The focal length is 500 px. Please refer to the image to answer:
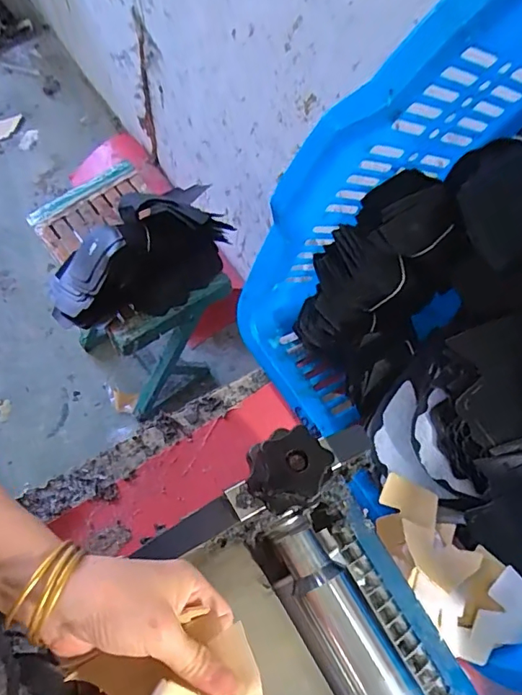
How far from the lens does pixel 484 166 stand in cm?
51.5

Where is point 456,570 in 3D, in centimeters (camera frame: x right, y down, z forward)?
(19.2, 22.6, 49.4)

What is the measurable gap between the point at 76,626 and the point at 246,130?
3.212 ft

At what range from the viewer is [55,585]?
0.750ft

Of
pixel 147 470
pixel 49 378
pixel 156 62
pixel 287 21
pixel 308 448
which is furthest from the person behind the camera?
pixel 49 378

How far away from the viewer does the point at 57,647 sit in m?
0.23

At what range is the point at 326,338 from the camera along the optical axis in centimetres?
60.5

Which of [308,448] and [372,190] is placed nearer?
[308,448]

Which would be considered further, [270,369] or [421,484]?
[270,369]

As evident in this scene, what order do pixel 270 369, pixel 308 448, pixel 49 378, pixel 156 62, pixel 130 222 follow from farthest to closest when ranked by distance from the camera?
pixel 49 378, pixel 156 62, pixel 130 222, pixel 270 369, pixel 308 448

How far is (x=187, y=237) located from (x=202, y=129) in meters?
0.44

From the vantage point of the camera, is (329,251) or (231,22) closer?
(329,251)

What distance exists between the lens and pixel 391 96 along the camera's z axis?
45.4 cm

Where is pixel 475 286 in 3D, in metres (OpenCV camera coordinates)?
(0.201, -0.051, 0.530)

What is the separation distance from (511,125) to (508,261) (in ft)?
0.47

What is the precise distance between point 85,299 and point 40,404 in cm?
61.8

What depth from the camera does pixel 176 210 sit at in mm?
932

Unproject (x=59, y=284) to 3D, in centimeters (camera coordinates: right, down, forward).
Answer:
(-36.4, -10.8, 87.9)

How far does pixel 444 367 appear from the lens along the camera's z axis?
20.61 inches

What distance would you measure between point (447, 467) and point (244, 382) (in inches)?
9.58

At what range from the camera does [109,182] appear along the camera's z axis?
1.02 metres

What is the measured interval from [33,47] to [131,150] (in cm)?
56.1

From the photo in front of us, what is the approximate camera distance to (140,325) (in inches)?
34.13
